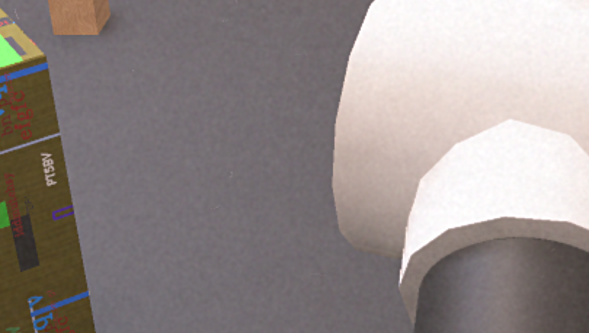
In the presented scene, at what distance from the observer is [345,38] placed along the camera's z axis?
91.4 cm

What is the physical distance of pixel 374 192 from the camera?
0.379 meters

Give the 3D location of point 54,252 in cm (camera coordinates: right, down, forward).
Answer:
(-11.6, 4.2, 54.7)

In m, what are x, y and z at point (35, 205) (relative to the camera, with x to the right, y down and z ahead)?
(-0.122, 0.019, 0.530)

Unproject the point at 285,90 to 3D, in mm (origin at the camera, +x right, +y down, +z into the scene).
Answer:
(-6, -56, 846)

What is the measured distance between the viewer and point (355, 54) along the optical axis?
379 millimetres

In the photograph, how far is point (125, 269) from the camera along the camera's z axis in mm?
669

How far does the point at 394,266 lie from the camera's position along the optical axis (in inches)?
26.02

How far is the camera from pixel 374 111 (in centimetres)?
37.3

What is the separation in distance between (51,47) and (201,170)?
247 millimetres

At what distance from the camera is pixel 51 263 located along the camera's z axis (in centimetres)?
55.0

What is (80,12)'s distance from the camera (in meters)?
0.937

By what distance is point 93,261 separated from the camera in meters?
0.678
